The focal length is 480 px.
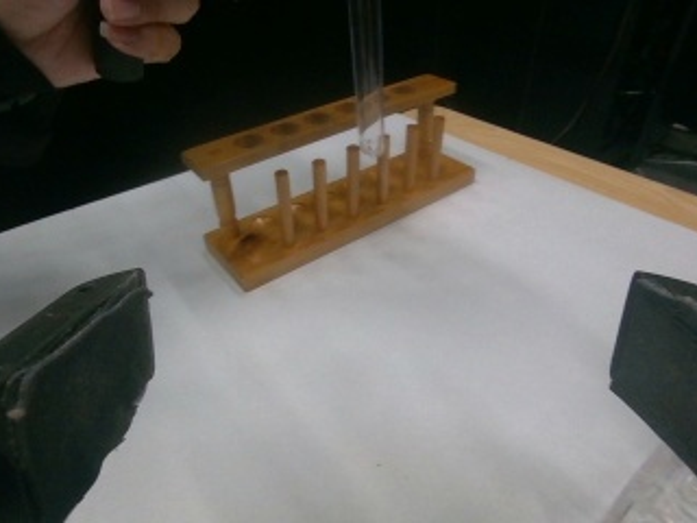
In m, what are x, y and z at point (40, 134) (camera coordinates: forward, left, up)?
(0.278, 0.187, 0.077)

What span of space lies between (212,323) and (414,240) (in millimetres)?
167

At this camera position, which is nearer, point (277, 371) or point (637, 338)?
point (637, 338)

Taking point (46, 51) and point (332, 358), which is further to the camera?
point (332, 358)

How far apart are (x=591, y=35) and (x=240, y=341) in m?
1.38

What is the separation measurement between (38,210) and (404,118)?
1.374ft

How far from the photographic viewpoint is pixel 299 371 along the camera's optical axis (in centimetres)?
27.7

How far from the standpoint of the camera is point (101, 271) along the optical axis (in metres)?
0.36

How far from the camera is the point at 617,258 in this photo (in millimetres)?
350

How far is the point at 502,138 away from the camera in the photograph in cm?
56.1

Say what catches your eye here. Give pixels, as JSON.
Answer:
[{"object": "wooden rack", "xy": [336, 190]}]

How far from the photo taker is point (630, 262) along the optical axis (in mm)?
345

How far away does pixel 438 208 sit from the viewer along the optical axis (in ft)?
1.35

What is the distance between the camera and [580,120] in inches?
56.49

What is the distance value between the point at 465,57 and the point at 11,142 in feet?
4.74

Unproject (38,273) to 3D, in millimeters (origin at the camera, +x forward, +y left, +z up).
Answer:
(357, 241, -9)

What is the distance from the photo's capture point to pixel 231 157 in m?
0.31

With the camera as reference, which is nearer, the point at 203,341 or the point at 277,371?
the point at 277,371
